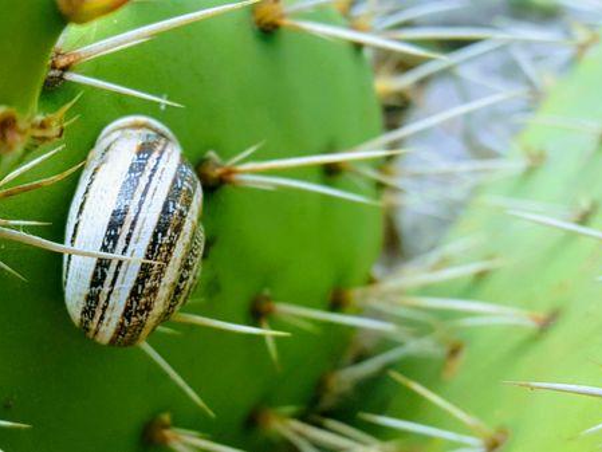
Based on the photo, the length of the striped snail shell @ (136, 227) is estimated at 1.7 cm.
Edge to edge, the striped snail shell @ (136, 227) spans 1.0 cm.
